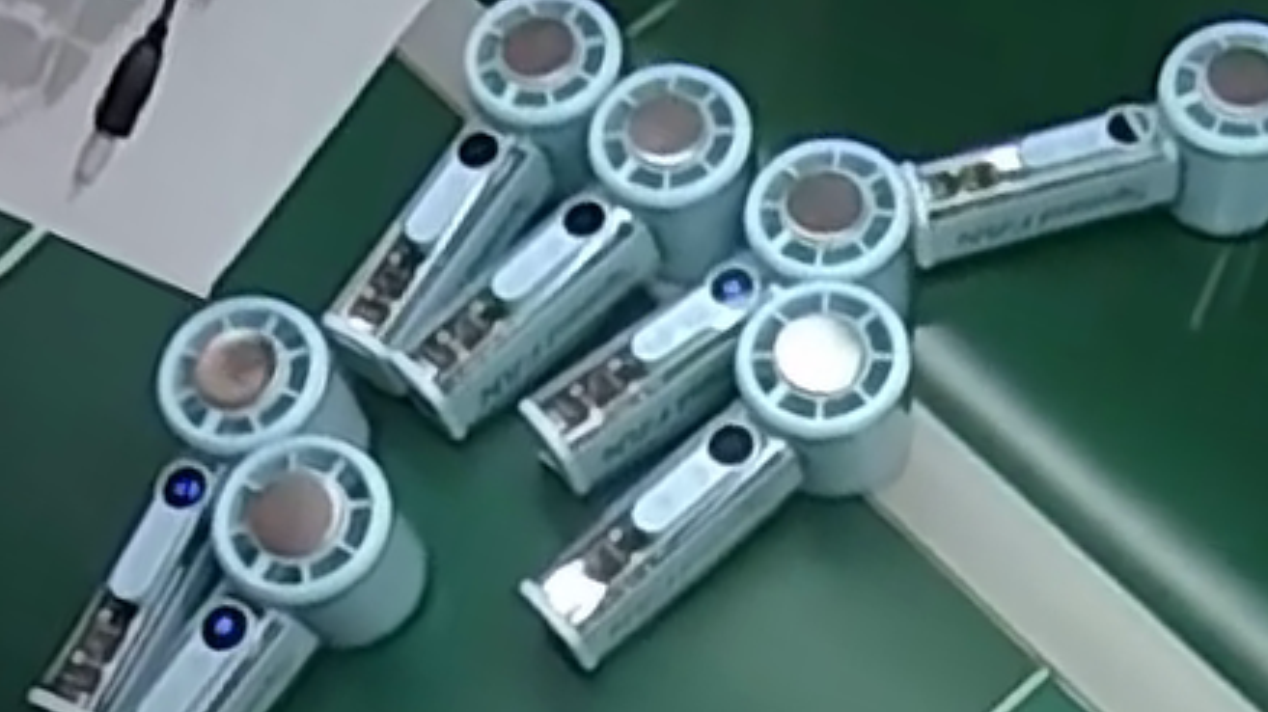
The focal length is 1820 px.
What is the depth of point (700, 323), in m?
0.617
